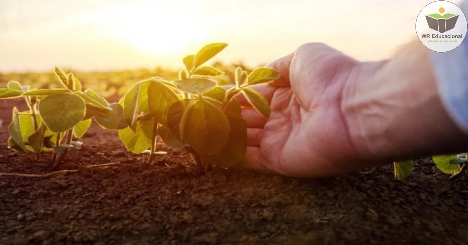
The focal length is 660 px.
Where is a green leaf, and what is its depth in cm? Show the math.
Location: (206, 128)
Endpoints: (199, 100), (212, 154)
Size in the image = sqrt((212 - 199)^2 + (154 - 100)^2) = 56 px
True size: about 3.9 cm
Depth = focal length * true size / size in the image = 660 * 3.9 / 56 = 46.0 cm
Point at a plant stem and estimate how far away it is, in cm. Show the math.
Location: (66, 150)
Endpoints: (54, 169), (73, 128)
Size in the image = sqrt((73 - 54)^2 + (169 - 128)^2) = 45 px
True size: about 3.5 cm
Depth = focal length * true size / size in the image = 660 * 3.5 / 45 = 51.3 cm
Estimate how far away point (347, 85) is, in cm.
45.9
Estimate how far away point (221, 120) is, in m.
0.47
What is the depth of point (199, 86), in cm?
44.5
